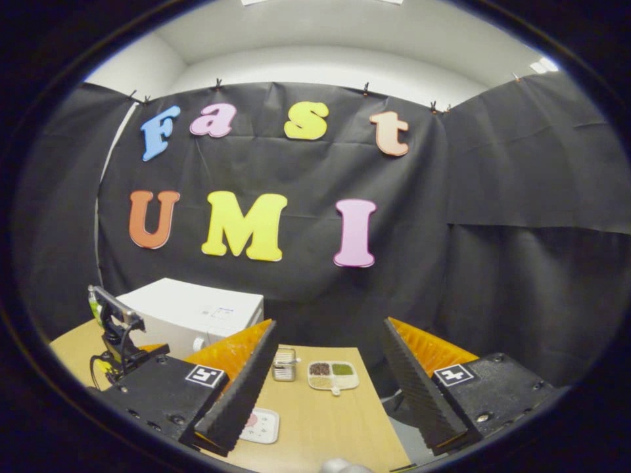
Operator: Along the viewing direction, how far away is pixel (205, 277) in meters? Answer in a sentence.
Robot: That's 0.843 m.
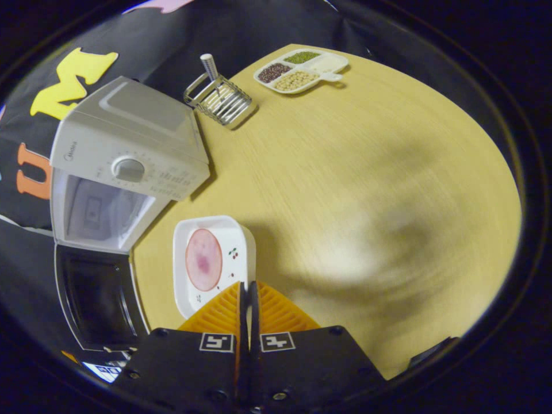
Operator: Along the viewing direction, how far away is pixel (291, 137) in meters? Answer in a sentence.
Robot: That's 0.237 m.
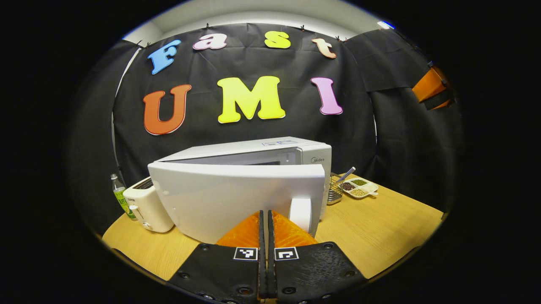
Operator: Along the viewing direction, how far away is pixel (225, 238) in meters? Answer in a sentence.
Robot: That's 0.084 m.
